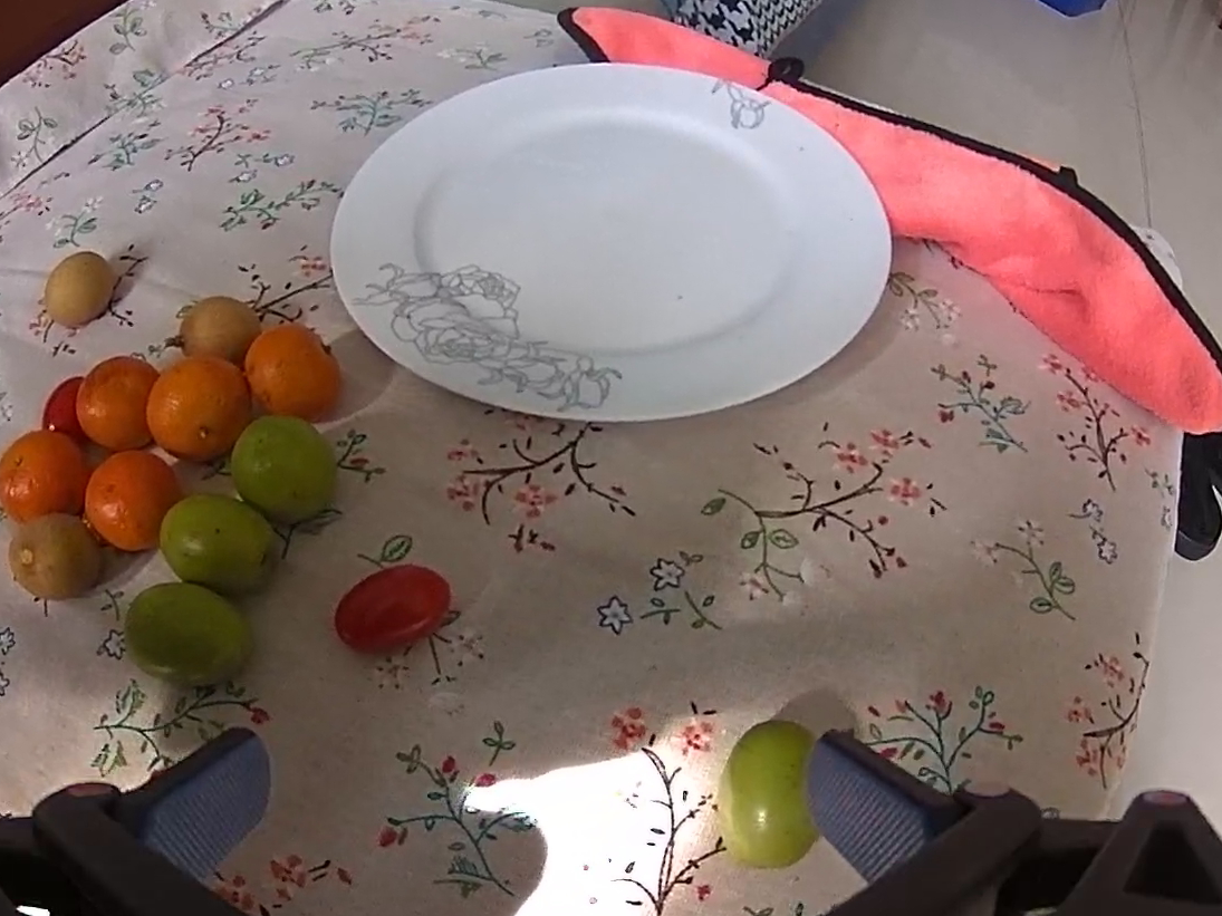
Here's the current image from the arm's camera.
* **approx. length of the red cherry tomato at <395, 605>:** 3.2 centimetres
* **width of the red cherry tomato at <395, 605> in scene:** 2.0 centimetres
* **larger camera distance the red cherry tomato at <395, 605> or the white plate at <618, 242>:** The white plate
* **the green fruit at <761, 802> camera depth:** 18.0 centimetres
